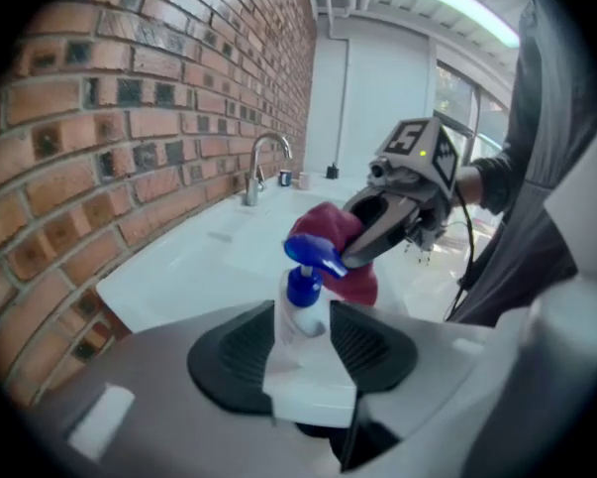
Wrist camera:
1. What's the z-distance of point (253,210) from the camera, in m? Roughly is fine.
0.51
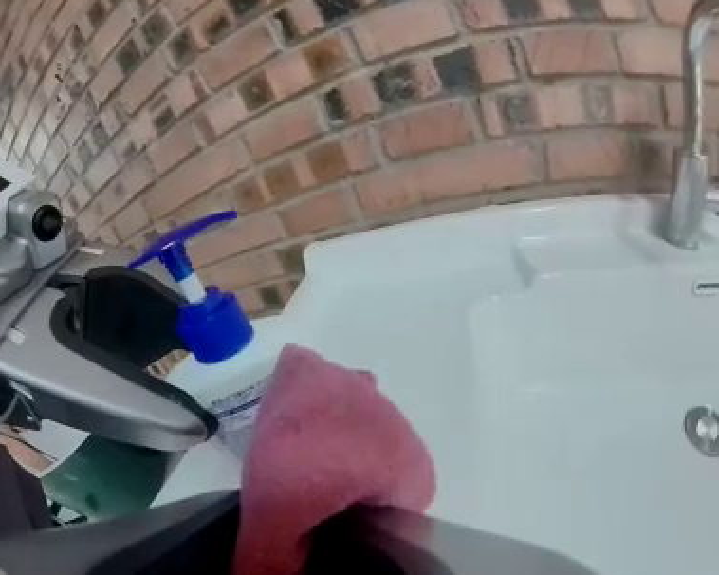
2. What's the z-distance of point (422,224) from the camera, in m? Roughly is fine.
0.40
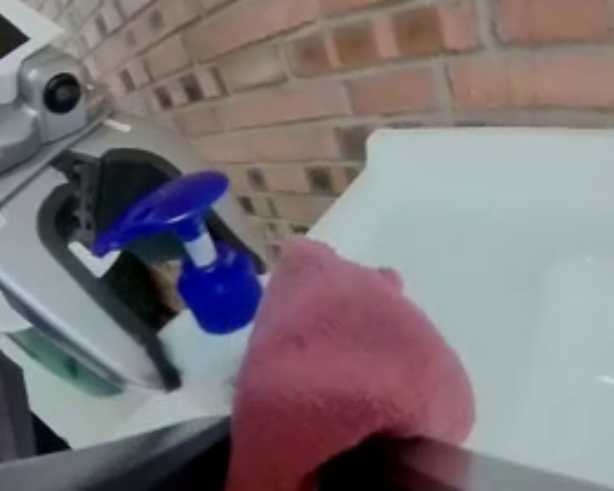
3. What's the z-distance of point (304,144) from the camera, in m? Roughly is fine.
0.51
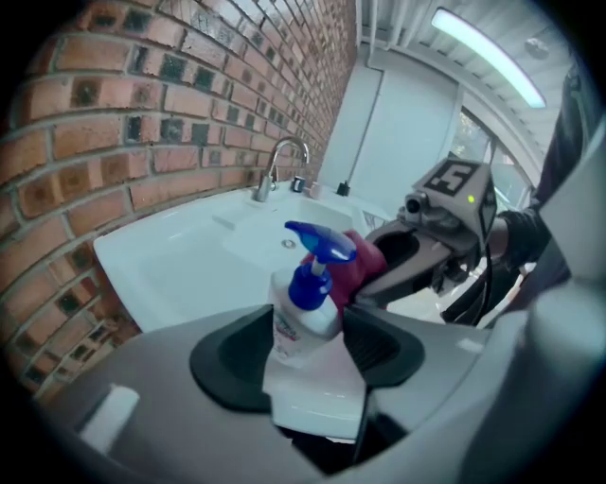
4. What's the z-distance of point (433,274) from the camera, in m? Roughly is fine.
0.10
